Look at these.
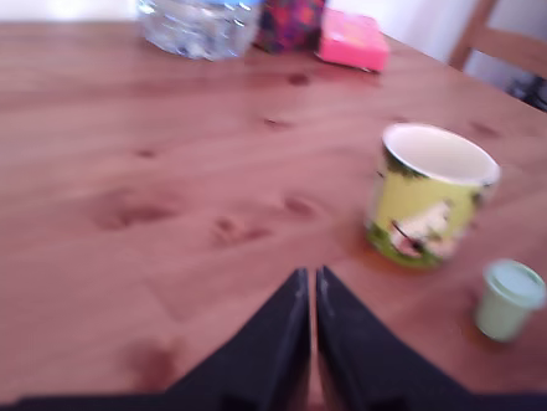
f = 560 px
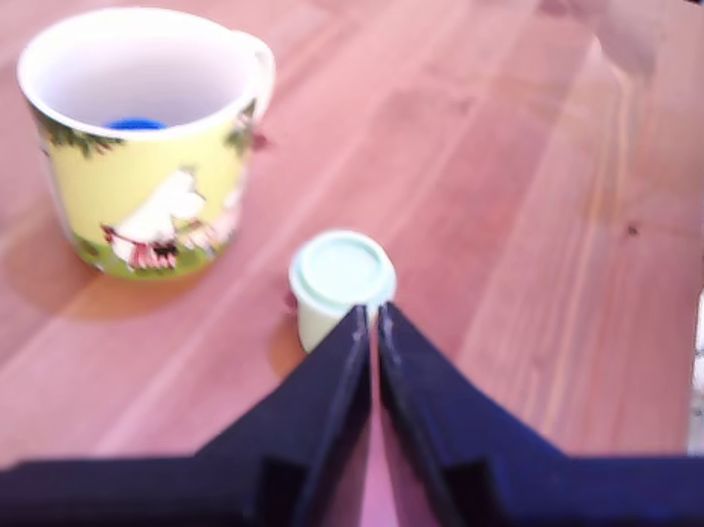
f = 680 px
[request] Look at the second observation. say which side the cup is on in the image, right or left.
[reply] left
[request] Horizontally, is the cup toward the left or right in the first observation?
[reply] right
